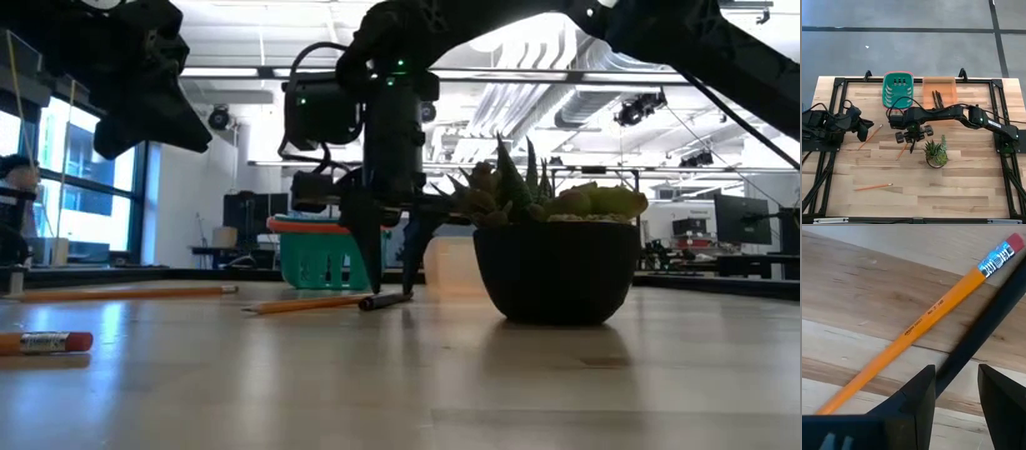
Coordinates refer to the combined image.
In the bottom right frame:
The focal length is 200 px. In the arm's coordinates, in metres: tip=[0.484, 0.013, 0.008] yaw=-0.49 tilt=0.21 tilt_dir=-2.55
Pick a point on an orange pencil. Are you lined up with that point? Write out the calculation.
Orange pencil: pixel (924, 326)
Going straight down, the gripper lands at: (960, 367)
Offset right in the picture ≈ -0.020 m
Offset up in the picture ≈ 0.025 m
Picture right, in the arm's axes = (cos(yaw), sin(yaw)) = (cos(-0.49), sin(-0.49)) = (0.882, -0.471)
Picture up, in the arm's axes = (-sin(yaw), cos(yaw)) = (0.471, 0.882)
Move = offset right × picture right + offset up × picture up = -0.020 × (0.882, -0.471) + 0.025 × (0.471, 0.882) = (-0.006, 0.031) m
Target = tip + move = (0.484, 0.013) + (-0.006, 0.031) = (0.478, 0.044) m
Length of the move = √((-0.006)² + 0.031²) = 0.032 m
Lined up (within 0.02 m)? 0.032 ≥ 0.02, so no
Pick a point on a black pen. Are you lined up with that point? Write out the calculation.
Black pen: pixel (999, 295)
Going straight down, the gripper lands at: (960, 367)
Offset right in the picture ≈ 0.015 m
Offset up in the picture ≈ 0.042 m
Picture right, in the arm's axes = (cos(yaw), sin(yaw)) = (cos(-0.49), sin(-0.49)) = (0.882, -0.471)
Picture up, in the arm's axes = (-sin(yaw), cos(yaw)) = (0.471, 0.882)
Move = offset right × picture right + offset up × picture up = 0.015 × (0.882, -0.471) + 0.042 × (0.471, 0.882) = (0.033, 0.030) m
Target = tip + move = (0.484, 0.013) + (0.033, 0.030) = (0.517, 0.043) m
Length of the move = √(0.033² + 0.030²) = 0.045 m
Lined up (within 0.02 m)? 0.045 ≥ 0.02, so no
